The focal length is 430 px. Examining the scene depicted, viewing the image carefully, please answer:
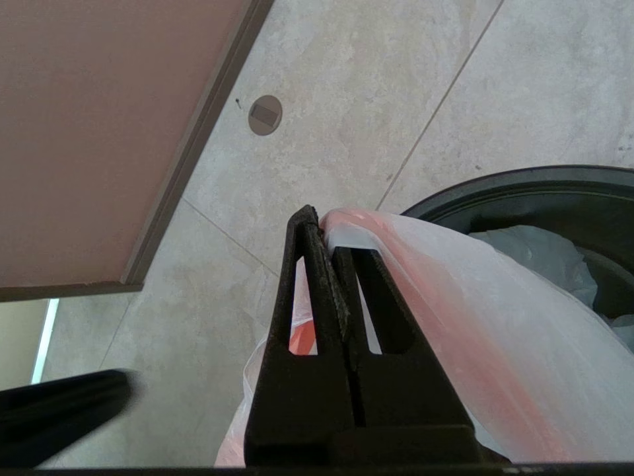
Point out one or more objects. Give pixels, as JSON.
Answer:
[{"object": "bin", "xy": [562, 182]}]

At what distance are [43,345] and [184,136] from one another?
1.815 feet

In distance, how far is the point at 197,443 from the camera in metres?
0.642

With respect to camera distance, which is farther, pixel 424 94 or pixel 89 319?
pixel 89 319

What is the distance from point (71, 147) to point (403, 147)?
41.4 cm

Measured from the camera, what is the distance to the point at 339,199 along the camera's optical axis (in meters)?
0.553

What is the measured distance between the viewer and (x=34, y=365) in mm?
885

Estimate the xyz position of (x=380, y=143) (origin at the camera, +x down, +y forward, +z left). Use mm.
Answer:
(-116, 529, -76)

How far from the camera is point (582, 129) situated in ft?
1.404

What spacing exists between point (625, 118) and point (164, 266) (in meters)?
0.637

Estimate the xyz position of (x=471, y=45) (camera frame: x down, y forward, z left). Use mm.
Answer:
(-212, 478, -169)

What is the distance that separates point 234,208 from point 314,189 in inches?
5.44

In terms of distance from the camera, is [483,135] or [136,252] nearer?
[483,135]

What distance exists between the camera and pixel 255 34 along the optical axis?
24.27 inches

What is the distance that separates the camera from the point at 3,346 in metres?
0.811

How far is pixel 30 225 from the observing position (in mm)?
542

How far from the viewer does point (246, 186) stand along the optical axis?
62.5 centimetres

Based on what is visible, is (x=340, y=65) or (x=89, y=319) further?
(x=89, y=319)
